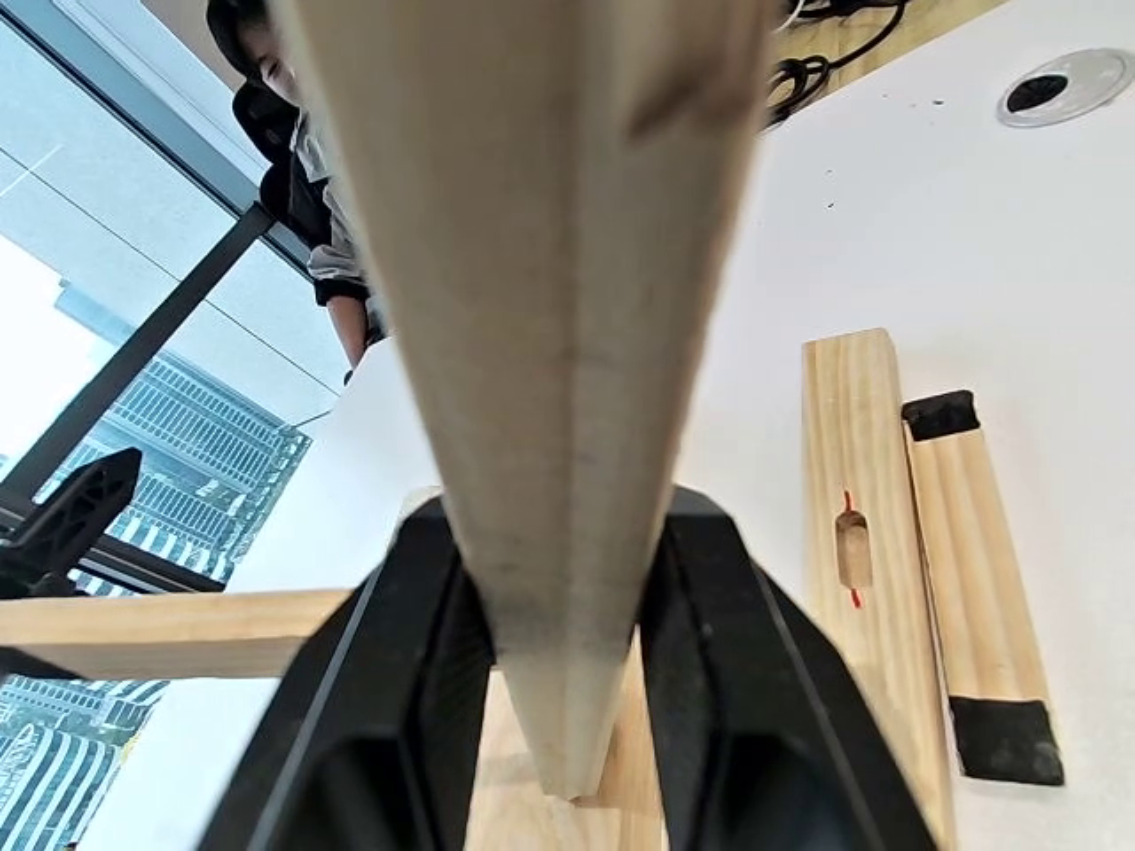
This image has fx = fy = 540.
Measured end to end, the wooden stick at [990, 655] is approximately 130 millimetres.
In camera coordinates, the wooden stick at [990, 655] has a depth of 155 millimetres.
